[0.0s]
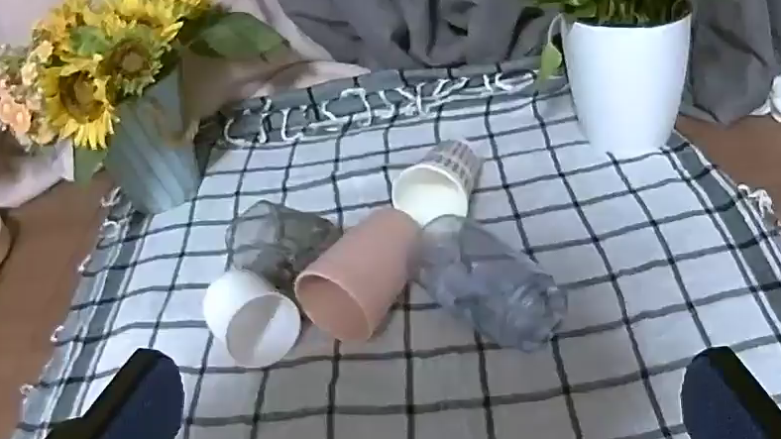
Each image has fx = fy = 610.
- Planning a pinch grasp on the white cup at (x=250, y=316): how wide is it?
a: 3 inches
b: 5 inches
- a
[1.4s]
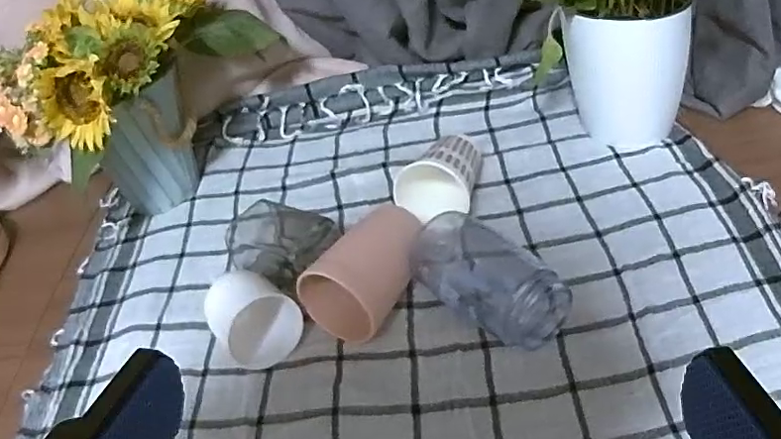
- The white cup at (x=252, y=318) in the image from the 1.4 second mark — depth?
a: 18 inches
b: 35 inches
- a
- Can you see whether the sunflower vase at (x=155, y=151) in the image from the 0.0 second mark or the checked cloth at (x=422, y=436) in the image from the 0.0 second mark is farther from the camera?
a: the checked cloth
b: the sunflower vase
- b
